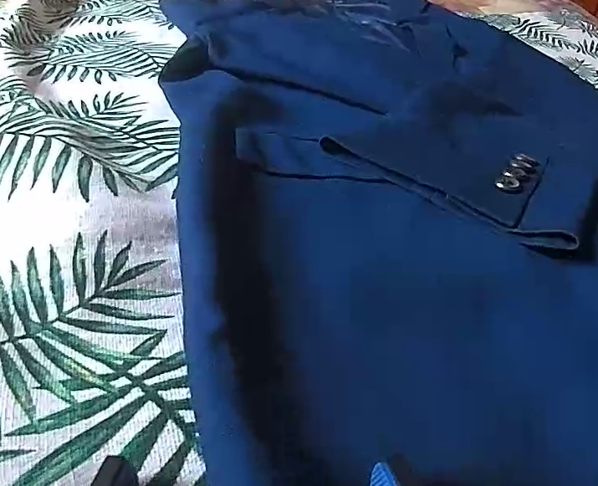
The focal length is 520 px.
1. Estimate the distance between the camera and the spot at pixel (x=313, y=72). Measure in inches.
approx. 14.5 inches
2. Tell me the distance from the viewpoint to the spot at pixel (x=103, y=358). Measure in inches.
approx. 5.6 inches
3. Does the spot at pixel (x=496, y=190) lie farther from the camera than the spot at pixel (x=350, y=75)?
no
